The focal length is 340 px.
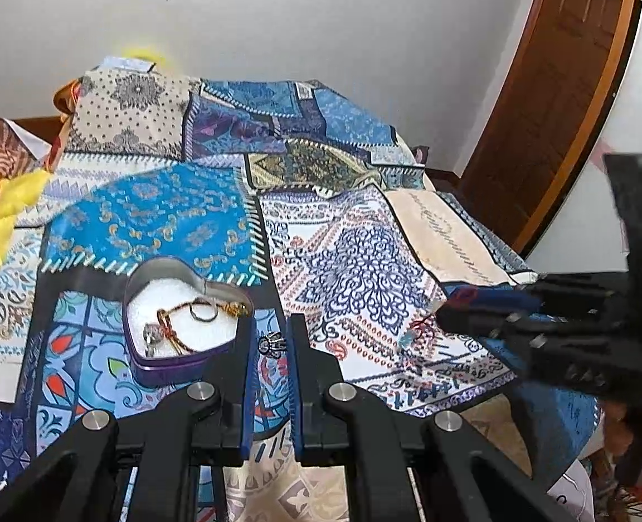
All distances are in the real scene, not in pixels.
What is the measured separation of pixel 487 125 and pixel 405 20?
97.6cm

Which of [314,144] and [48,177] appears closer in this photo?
[48,177]

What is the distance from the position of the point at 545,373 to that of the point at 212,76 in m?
1.578

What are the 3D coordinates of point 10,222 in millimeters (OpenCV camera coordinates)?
(-389, -43, 299)

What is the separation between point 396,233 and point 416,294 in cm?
9.9

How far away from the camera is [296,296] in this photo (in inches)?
12.46

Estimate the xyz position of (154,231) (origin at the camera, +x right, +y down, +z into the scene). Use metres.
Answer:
(-0.167, -0.029, 0.316)

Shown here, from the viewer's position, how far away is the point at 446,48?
5.260ft

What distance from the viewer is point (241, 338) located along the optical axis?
10.5 centimetres

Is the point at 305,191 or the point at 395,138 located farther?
the point at 395,138

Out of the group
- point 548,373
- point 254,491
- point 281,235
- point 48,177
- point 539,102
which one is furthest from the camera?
point 539,102

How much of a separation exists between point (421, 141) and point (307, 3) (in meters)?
1.154

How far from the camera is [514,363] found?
13.5 cm

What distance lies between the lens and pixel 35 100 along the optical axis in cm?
98.1

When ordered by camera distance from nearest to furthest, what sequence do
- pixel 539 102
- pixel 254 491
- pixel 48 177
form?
pixel 254 491 → pixel 48 177 → pixel 539 102

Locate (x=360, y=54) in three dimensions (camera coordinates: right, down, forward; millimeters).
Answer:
(230, -1017, 1486)

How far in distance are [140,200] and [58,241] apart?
106mm

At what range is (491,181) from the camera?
202.6cm

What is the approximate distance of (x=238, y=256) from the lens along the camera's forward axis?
0.331 meters

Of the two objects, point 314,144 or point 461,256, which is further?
point 314,144

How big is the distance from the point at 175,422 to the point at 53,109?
5.438 ft

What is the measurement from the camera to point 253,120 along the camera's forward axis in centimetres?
70.5

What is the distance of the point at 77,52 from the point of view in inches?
37.27
